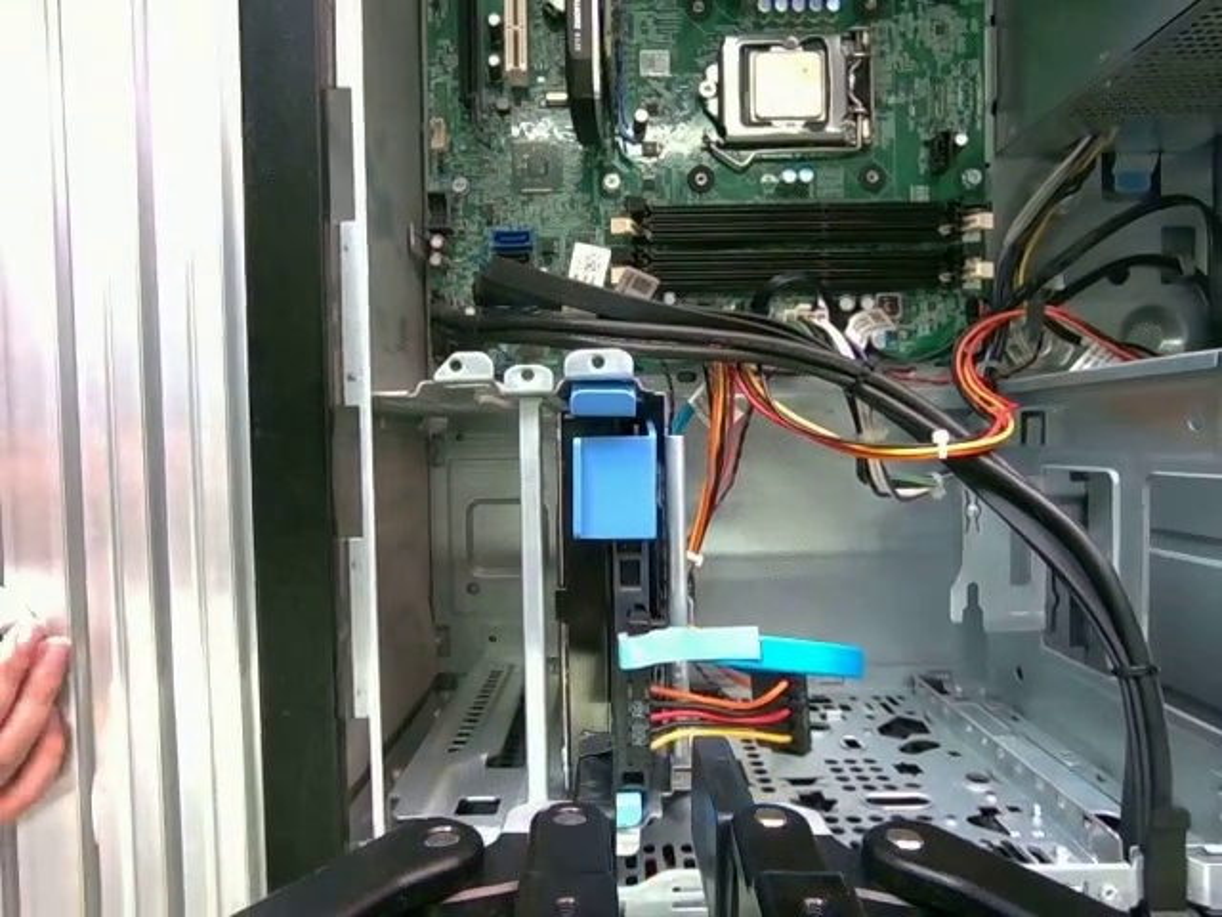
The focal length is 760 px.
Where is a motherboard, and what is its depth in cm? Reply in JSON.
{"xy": [711, 148], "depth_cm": 32.6}
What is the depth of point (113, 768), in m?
0.358
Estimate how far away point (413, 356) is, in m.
0.314
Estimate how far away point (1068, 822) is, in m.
0.222
